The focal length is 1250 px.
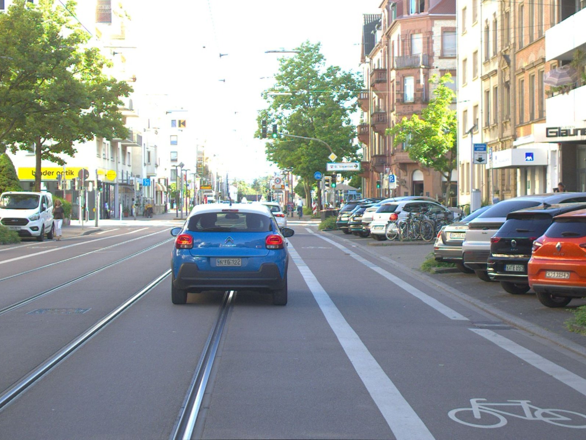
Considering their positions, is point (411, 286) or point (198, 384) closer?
point (198, 384)

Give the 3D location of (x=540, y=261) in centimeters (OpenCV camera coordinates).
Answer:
(343, 57, 1742)

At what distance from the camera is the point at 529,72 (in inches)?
2317

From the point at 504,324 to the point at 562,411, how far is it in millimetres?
7187

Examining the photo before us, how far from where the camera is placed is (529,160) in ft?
175

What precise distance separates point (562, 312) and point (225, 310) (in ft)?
15.2

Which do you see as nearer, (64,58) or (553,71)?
(64,58)

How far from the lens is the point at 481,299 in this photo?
20.2 metres

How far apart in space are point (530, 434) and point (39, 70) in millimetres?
38642

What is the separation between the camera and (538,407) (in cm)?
956

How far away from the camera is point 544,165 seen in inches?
2211

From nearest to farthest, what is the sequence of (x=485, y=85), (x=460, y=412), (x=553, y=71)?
(x=460, y=412) < (x=553, y=71) < (x=485, y=85)

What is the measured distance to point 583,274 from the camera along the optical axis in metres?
16.6

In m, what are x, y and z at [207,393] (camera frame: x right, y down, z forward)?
(-0.70, 1.40, 10.22)

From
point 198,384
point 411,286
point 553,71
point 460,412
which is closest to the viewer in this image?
point 460,412

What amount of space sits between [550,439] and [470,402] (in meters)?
1.57

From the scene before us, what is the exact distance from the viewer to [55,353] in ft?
41.1

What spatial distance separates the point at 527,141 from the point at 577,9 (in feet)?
31.2

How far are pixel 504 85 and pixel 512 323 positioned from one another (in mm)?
50441

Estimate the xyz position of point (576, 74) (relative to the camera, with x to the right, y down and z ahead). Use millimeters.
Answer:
(10888, -5547, 48338)

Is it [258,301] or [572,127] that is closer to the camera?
[258,301]

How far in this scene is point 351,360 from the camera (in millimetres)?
12098

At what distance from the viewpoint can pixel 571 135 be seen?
45782mm
